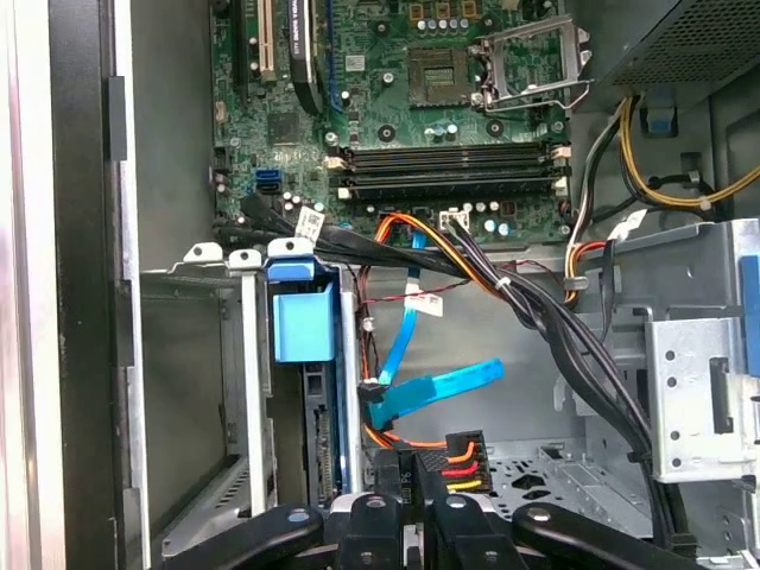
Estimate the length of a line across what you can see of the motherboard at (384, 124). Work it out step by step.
Physical size ~ 24.3 cm
Edge pixels: (215, 124), (567, 124)
Size in the image = 567 - 215 = 352 px
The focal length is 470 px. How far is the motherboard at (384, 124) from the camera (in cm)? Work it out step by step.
Depth = focal length * physical size / size in the image = 470 * 24.3 / 352 = 32.4 cm
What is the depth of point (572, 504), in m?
0.251
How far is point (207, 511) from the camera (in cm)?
22.1
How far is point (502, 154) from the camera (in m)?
0.318
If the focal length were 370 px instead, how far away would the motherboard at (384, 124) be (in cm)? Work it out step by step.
Depth = focal length * physical size / size in the image = 370 * 24.3 / 352 = 25.5 cm
